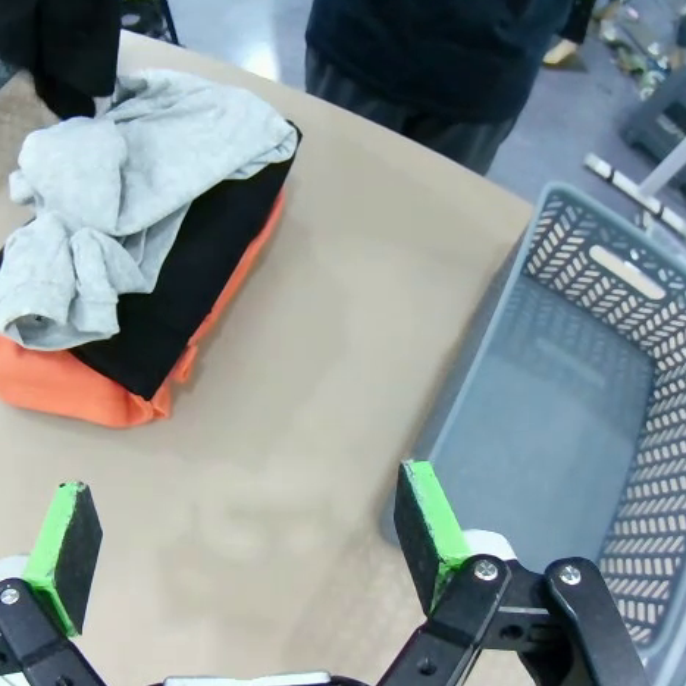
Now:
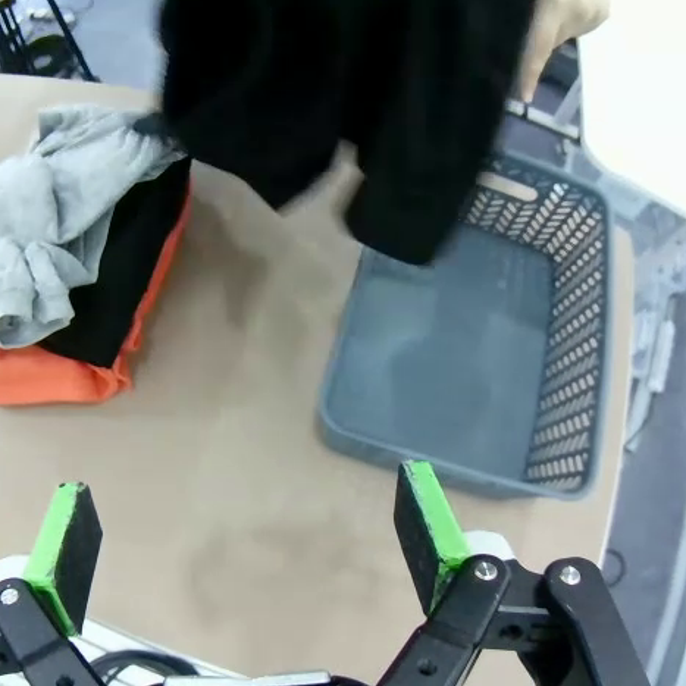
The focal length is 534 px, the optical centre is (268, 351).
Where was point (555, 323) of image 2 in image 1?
[648, 440]
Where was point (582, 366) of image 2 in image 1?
[675, 503]
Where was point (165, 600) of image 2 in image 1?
[160, 667]
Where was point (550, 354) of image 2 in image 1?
[635, 473]
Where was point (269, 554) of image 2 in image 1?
[289, 642]
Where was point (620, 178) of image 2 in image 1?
out of view
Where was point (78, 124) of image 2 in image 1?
[164, 94]
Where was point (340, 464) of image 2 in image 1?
[390, 558]
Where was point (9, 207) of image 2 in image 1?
[63, 177]
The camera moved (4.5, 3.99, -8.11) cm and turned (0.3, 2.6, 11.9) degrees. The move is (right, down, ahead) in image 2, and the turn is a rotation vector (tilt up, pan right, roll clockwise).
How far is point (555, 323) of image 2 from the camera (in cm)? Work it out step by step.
Match in image 1: (648, 440)
Lens distortion: too large to triangulate
Depth by eye: about 49.7 cm
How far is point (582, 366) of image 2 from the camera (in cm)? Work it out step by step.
Match in image 1: (675, 503)
Lens distortion: too large to triangulate
Depth by eye: about 41.3 cm
